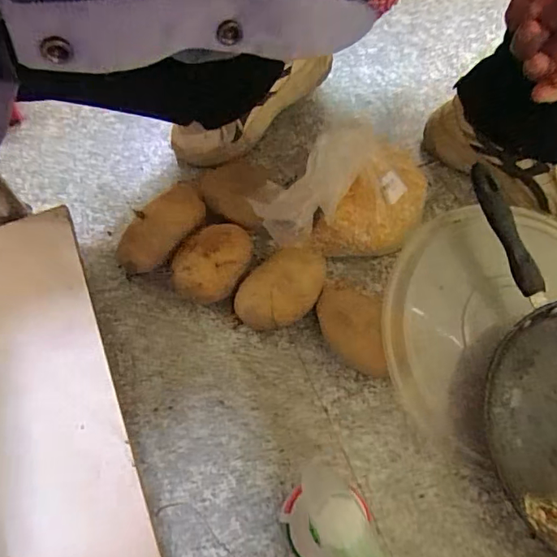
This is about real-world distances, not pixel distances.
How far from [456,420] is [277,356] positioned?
0.19 meters

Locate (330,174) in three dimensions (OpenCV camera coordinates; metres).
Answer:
(0.052, -0.103, 0.495)

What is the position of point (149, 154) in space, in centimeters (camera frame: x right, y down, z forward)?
(-17.8, -17.2, 68.7)

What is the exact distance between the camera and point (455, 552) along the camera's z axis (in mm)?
455

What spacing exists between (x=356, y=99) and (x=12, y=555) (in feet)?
2.15

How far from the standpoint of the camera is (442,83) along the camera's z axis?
29.01 inches

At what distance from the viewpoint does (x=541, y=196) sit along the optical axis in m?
0.58

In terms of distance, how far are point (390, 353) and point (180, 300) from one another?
249 mm

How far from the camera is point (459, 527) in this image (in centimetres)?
46.4

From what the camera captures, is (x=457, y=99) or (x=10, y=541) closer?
(x=10, y=541)

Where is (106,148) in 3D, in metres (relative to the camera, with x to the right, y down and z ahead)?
(-0.241, -0.183, 0.695)

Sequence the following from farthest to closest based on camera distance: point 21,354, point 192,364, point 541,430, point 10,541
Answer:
1. point 192,364
2. point 541,430
3. point 21,354
4. point 10,541

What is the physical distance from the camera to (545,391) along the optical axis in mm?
489

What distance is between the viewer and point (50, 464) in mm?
390

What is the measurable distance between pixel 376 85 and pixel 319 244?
0.990 ft

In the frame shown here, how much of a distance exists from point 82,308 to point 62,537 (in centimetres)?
18.7

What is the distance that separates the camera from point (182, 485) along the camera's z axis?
0.49 m

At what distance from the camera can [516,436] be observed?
0.47 meters

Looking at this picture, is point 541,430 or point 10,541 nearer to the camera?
point 10,541

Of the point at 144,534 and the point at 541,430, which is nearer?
the point at 144,534

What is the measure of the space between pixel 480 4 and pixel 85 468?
864 mm

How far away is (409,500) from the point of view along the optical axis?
476 millimetres

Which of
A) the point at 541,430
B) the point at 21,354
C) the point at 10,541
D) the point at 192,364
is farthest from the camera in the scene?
the point at 192,364
